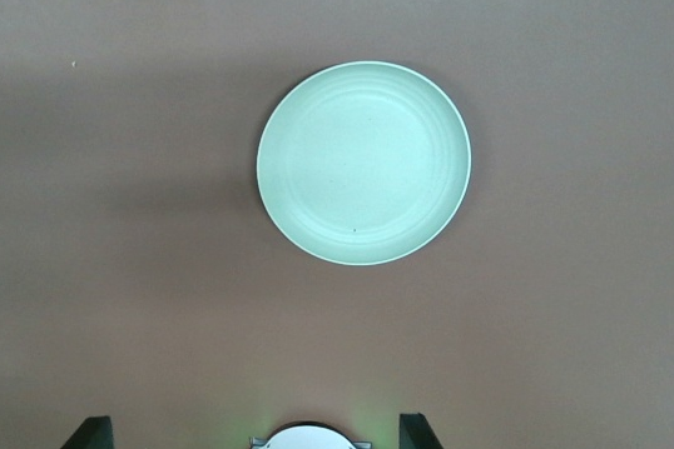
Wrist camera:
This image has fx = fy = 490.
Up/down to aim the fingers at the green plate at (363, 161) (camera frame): up
